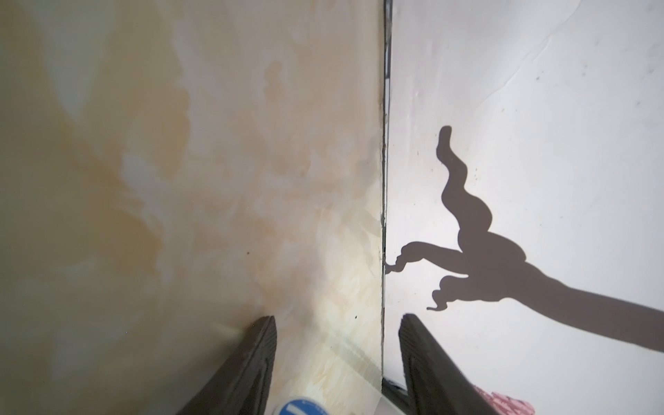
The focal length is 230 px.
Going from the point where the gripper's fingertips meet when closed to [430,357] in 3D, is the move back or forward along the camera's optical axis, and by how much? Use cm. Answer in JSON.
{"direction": "back", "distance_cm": 2.6}

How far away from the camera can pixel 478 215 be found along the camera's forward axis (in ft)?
0.615

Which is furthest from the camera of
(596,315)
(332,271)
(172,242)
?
(596,315)

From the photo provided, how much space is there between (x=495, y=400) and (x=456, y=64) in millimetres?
504

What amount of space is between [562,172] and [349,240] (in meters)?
0.133

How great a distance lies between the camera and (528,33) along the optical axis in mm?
110

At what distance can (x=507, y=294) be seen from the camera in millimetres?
225

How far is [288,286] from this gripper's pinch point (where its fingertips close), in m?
0.026

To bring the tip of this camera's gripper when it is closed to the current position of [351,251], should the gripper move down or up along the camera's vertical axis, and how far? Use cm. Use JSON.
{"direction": "up", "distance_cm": 1.8}

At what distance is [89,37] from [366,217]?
0.135 m

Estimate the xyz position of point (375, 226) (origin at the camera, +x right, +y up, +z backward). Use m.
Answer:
(0.030, -0.020, -0.172)

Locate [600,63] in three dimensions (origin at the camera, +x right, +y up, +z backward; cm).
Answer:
(12.0, 5.7, -10.4)

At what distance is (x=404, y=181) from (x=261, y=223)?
0.147 meters

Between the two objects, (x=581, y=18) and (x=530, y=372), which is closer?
(x=581, y=18)

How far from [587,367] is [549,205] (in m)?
0.189

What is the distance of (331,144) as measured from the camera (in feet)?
0.319

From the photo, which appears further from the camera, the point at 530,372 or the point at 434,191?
the point at 530,372

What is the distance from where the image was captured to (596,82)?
10.8 centimetres

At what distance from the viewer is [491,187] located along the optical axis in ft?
0.549

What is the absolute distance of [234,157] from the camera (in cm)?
6.3

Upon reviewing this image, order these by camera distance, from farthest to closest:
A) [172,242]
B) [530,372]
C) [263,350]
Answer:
1. [530,372]
2. [263,350]
3. [172,242]

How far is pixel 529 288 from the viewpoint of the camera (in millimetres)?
206

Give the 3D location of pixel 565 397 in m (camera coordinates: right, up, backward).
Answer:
(0.268, -0.218, -0.270)

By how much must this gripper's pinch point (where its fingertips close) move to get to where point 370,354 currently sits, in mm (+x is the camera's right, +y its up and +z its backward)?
(46, -143, -210)

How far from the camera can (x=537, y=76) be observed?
118 mm

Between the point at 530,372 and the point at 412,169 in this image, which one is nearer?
the point at 412,169

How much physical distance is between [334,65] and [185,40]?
5.0 cm
